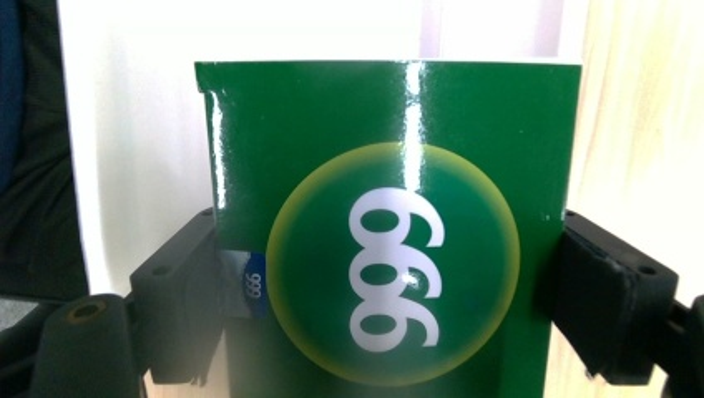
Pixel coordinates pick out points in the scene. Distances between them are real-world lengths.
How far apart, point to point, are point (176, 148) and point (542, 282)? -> 24.2 centimetres
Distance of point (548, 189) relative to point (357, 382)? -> 6.1 centimetres
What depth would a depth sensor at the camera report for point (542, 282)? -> 8.1 centimetres
